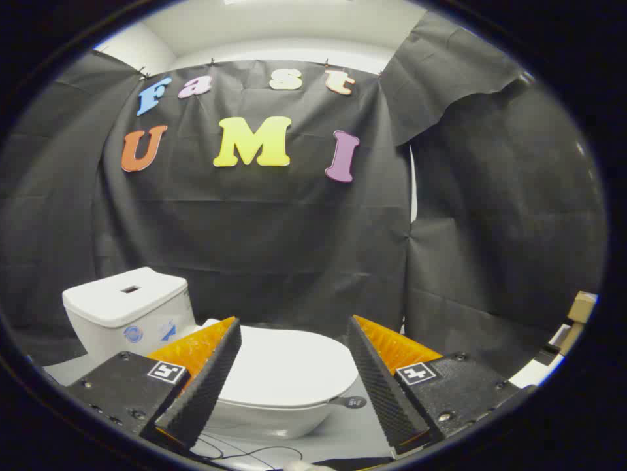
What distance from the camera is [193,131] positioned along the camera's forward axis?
893 mm

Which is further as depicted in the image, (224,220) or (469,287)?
(224,220)

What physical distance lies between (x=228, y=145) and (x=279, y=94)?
0.484m

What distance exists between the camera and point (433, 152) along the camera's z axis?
80.8cm

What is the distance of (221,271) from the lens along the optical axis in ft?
3.385

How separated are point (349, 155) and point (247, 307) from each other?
1118 mm

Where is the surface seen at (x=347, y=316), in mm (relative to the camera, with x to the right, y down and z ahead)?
(200, 531, 1123)

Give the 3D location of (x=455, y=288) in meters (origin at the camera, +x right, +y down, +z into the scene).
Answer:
(0.586, 0.243, 0.688)

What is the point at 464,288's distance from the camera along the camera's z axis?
0.639m

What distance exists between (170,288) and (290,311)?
2.529 ft

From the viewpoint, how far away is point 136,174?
85.4cm

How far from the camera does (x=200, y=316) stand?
3.415ft

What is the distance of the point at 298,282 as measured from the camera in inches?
43.90

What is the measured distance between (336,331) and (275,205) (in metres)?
0.895

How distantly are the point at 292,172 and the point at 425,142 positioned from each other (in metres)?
0.720

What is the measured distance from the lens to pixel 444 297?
74.1cm

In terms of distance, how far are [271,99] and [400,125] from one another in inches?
29.07

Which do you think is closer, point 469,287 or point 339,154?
point 469,287

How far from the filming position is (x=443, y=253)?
795mm

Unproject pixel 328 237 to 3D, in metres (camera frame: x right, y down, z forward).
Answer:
(0.081, 0.010, 1.102)

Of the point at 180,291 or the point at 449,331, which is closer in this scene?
the point at 180,291

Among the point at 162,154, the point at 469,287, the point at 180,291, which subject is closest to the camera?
the point at 180,291

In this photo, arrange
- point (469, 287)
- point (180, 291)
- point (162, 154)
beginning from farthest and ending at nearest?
point (162, 154) → point (469, 287) → point (180, 291)
